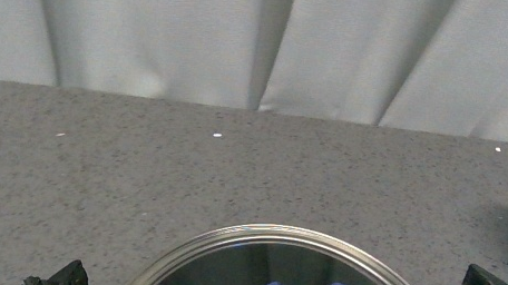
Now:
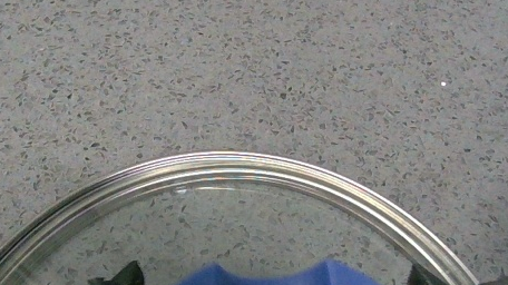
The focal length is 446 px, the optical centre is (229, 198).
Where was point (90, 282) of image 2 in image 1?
moved
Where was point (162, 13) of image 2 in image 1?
out of view
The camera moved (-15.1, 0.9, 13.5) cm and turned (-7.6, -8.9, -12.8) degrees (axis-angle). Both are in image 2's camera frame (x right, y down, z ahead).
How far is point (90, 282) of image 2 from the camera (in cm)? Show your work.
Match in image 1: it moved, so can't triangulate
Depth by eye: about 13.0 cm
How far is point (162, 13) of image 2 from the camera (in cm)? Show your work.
Match in image 1: out of view, so can't triangulate
Depth by eye: about 20.4 cm
